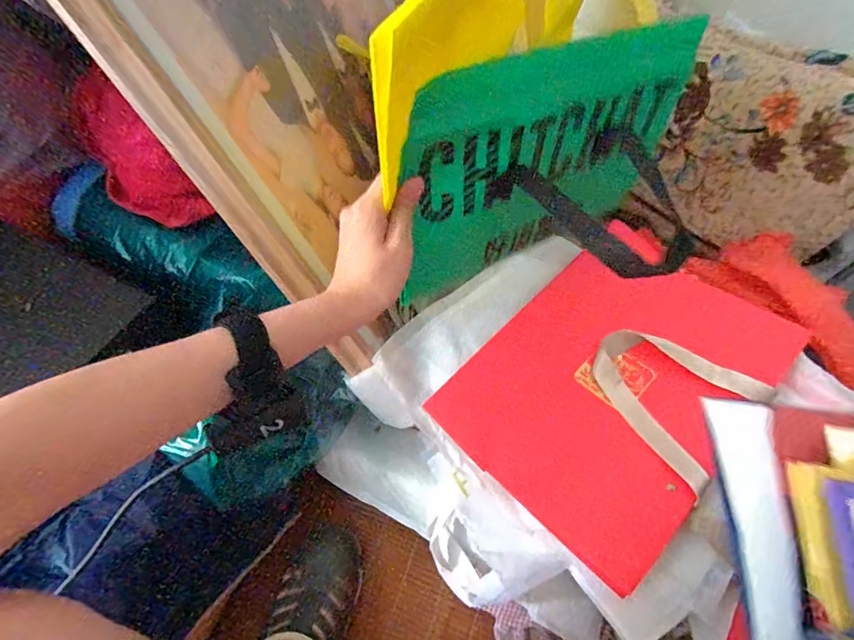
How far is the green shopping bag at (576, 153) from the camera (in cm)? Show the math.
Edge pixels: (399, 177), (708, 20)
Actual span: about 32.4 cm
Apparent span = sqrt((708 - 399)^2 + (177 - 20)^2) = 347 px
Focal length: about 460 px
Depth = focal length * actual span / apparent span = 460 * 32.4 / 347 = 43.0 cm
